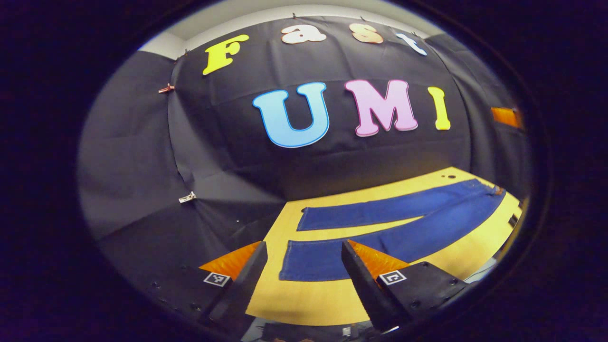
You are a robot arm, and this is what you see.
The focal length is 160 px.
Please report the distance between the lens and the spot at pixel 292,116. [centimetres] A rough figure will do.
63 cm

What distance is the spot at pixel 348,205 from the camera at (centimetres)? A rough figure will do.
65 cm

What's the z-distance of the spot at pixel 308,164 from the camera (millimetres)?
722 mm

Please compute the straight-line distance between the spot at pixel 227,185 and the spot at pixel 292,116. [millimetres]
534 mm

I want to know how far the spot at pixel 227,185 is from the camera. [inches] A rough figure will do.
30 in

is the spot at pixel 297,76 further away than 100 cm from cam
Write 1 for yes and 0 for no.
0

